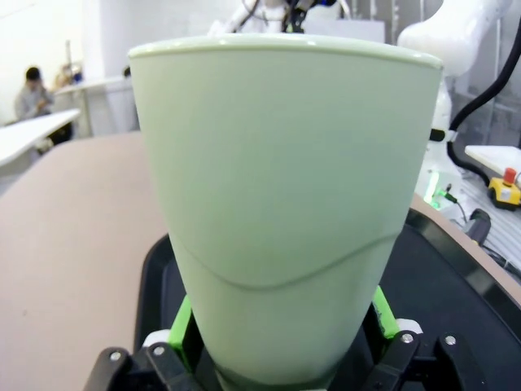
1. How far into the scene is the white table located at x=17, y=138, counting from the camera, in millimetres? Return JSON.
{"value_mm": 740}
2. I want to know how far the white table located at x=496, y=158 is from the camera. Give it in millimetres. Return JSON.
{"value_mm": 736}
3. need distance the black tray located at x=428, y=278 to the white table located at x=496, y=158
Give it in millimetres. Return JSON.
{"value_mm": 839}
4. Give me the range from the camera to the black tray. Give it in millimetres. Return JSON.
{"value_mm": 208}
